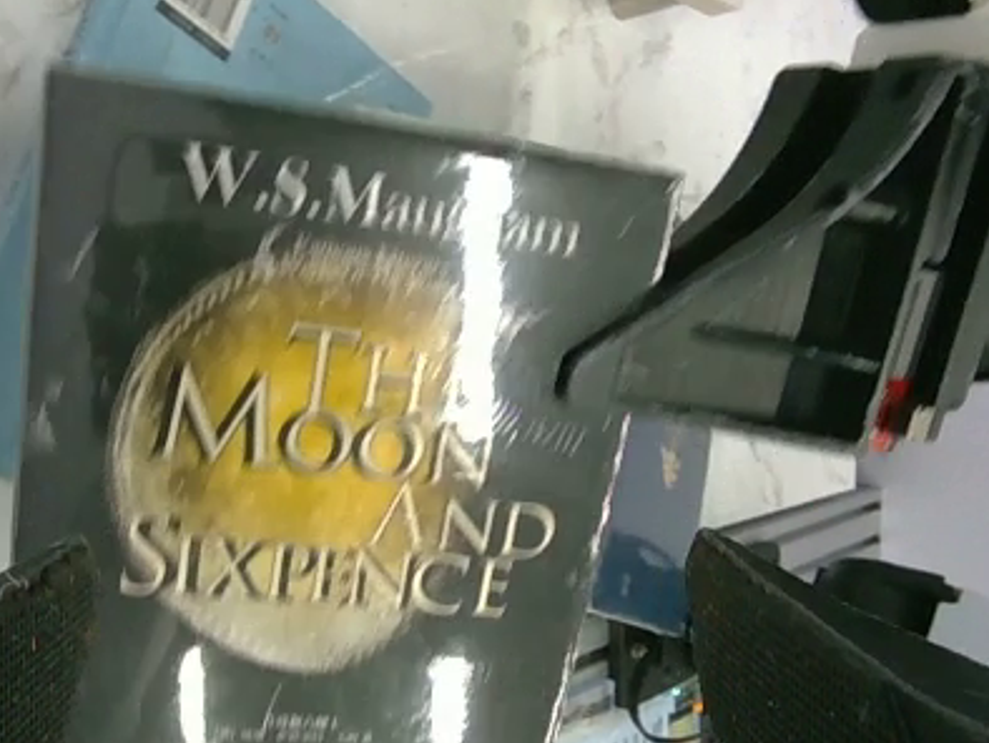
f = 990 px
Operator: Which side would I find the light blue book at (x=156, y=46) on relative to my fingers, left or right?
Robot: Left.
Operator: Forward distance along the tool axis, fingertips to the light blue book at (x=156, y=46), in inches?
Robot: Estimated 9.4 in.
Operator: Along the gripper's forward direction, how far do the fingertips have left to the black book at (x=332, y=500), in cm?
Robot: That'd be 6.4 cm.
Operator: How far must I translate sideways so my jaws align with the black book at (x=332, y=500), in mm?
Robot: Maybe 14 mm to the left.
